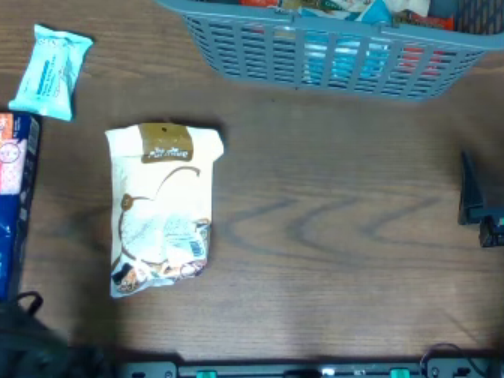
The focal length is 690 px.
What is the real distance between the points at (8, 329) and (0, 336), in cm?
0.9
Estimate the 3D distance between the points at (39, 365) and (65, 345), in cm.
2.1
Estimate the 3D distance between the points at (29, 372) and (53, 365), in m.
0.017
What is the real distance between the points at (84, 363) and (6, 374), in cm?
19.6
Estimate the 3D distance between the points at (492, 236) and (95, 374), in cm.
43.2
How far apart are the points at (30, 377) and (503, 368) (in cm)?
47.4
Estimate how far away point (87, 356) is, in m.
0.694
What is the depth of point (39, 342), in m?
0.462
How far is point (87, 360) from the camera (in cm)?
69.0
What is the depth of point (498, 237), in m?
0.723
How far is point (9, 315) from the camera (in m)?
0.505
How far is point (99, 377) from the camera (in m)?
0.693
